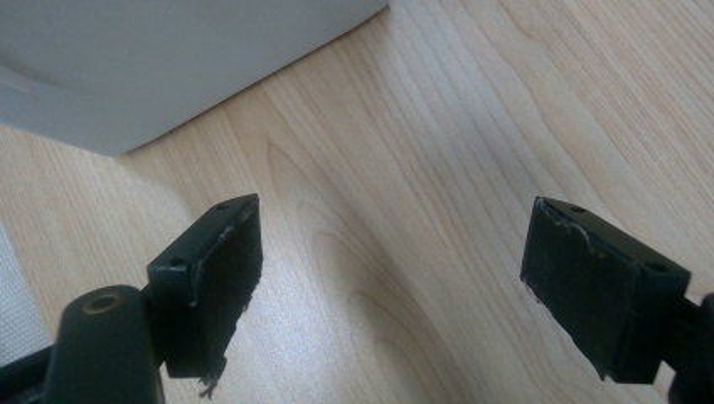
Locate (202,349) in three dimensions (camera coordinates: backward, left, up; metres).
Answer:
(-0.068, 0.029, -0.028)

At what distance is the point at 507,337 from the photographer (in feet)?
0.49

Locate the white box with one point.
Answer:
(127, 58)

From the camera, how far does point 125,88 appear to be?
0.13m

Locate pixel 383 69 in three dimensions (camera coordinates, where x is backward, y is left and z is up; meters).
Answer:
(-0.169, -0.012, 0.061)

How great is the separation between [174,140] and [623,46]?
210 millimetres

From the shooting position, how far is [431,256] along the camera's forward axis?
6.13 inches

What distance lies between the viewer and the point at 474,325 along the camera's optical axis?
0.494ft

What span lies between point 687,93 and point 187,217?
22.7 cm

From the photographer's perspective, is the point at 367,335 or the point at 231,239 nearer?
the point at 231,239

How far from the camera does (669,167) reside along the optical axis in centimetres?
15.5

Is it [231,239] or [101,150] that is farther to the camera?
[101,150]

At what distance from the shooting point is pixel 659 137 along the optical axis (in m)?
0.16

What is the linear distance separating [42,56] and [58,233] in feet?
0.33

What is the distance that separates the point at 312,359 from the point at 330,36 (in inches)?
5.55

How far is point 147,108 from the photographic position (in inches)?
5.58

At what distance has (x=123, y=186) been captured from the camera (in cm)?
16.8

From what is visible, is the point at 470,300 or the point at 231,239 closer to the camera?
the point at 231,239
